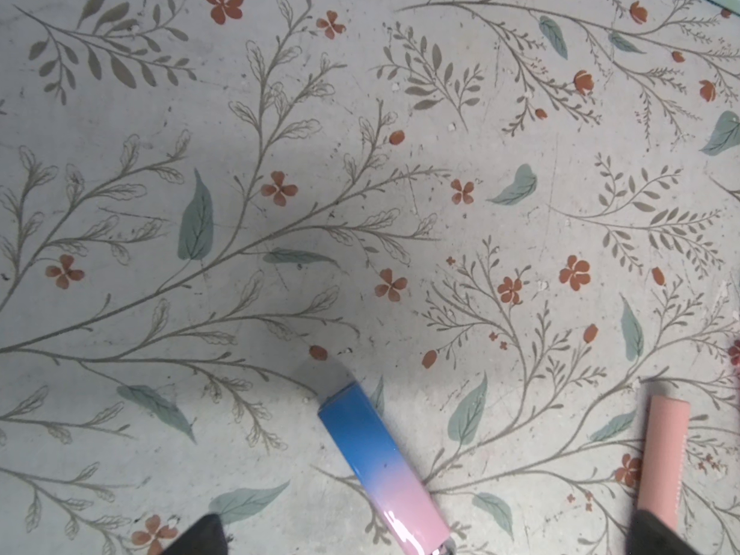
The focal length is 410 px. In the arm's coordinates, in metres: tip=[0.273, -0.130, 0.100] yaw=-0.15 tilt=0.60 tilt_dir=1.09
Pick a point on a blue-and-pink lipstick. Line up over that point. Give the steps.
Blue-and-pink lipstick: at (384, 474)
Spot straight below the gripper: (386, 458)
Offset right in the picture: about -0.001 m
Offset up in the picture: about -0.005 m
Picture right, in the arm's axes = (cos(yaw), sin(yaw)) = (cos(-0.15), sin(-0.15)) = (0.989, -0.149)
Picture up, in the arm's axes = (-sin(yaw), cos(yaw)) = (0.149, 0.989)
Move = offset right * picture right + offset up * picture up = -0.001 * (0.989, -0.149) + (-0.005) * (0.149, 0.989) = (-0.002, -0.005) m
Goal = tip + move = (0.273, -0.130) + (-0.002, -0.005) = (0.271, -0.135) m
Distance to move = sqrt((-0.002)^2 + (-0.005)^2) = 0.005 m
Already lined up (within 0.02 m)? 0.005 < 0.02, so yes
